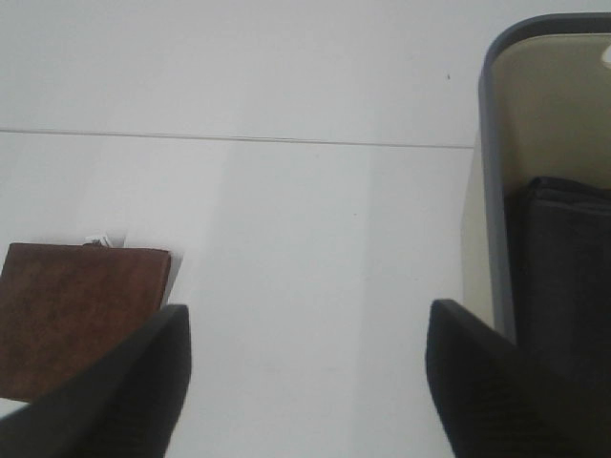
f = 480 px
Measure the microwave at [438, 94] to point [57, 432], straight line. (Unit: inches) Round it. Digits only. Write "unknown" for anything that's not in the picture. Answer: unknown
